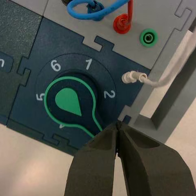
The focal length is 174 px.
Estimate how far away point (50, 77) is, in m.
0.15
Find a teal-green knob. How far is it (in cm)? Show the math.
Pixel: (68, 101)
Opposite edges: (67, 76), (74, 127)
Apparent size = √((74 − 67)² + (127 − 76)²) = 51 px
Physical size ≈ 4.2 cm
Distance from the camera = focal length × physical size / apparent size = 174 × 4.2 / 51 = 14.3 cm
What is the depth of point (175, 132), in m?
0.26
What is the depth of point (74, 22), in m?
0.14
